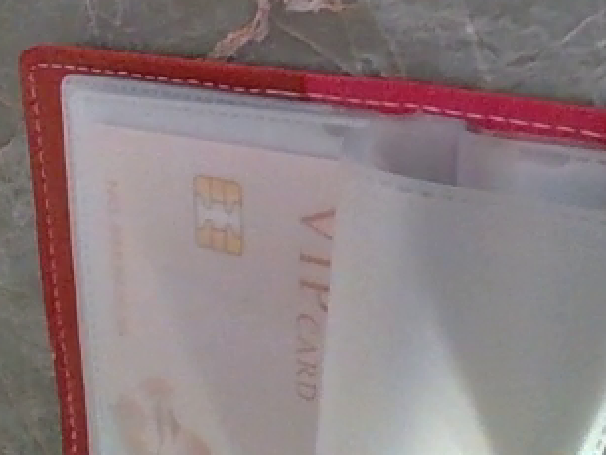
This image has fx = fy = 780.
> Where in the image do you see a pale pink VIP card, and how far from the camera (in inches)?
(201,328), 5 inches
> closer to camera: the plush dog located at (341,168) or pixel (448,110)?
I can't answer that: there isn't a plush dog in the photo.
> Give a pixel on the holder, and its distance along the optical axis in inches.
(46,249), 6 inches
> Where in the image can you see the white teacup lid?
I can't tell, because I don't see any white teacup lid.
